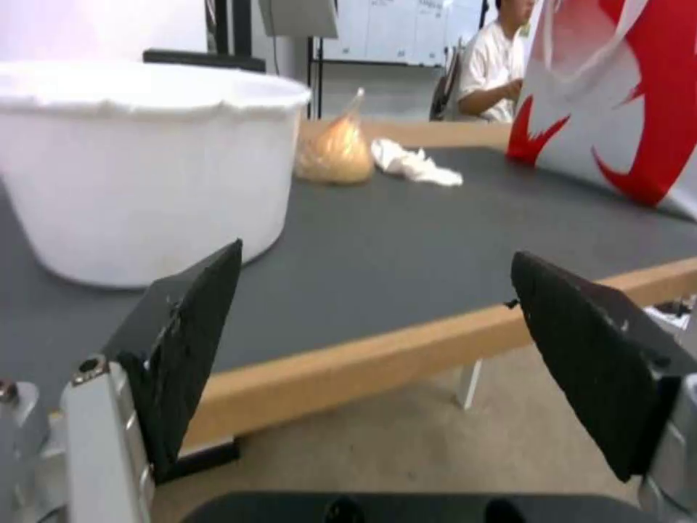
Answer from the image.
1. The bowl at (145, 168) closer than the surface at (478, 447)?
Yes
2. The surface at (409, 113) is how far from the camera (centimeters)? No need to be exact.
336
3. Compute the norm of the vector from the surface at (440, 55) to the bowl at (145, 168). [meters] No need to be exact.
3.42
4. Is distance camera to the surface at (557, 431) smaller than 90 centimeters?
No
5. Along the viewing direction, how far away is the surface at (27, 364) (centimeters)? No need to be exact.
18
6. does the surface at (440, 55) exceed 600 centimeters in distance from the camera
No
